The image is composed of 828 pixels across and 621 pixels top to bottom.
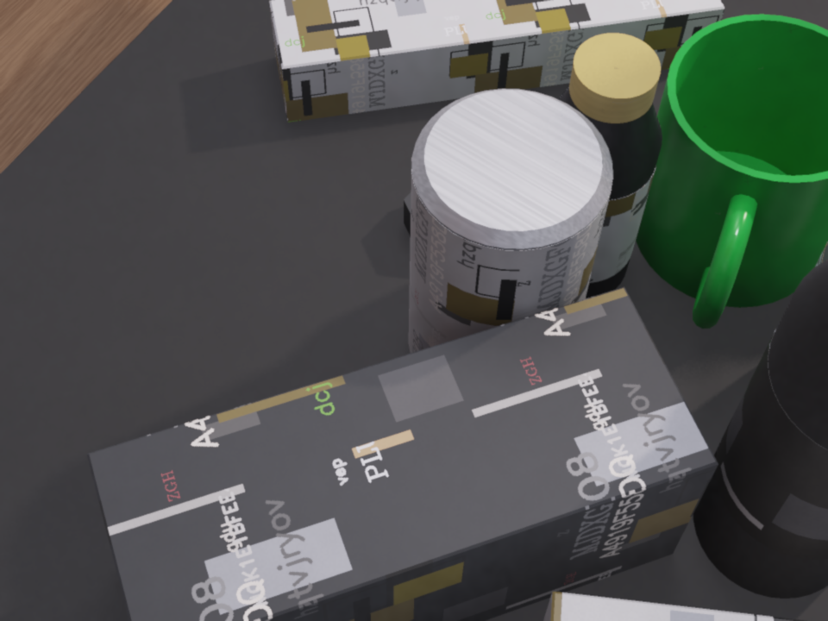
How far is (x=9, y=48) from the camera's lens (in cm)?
152.1

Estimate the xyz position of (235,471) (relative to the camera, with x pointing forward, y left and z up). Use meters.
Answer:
(0.405, 0.056, -0.051)

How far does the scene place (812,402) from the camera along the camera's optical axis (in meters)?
0.364

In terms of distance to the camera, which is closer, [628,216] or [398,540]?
[398,540]

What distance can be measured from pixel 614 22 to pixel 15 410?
0.991 feet

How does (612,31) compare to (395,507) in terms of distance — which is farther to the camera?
(612,31)

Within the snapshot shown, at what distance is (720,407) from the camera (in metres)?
0.510

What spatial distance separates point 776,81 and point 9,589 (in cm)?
36.0

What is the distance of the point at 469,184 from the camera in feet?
1.358

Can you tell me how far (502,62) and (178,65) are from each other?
5.94 inches

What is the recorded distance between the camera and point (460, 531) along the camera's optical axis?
15.59 inches

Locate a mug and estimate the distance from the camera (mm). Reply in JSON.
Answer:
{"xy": [754, 124], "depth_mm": 554}

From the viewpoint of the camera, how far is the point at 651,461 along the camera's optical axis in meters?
0.409

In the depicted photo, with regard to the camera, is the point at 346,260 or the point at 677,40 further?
the point at 677,40

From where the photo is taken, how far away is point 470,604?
1.444 feet

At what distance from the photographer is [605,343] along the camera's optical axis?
0.431m

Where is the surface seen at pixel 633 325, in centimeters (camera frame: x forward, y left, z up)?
(43.5, -7.4, -0.5)

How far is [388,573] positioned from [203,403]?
148 mm
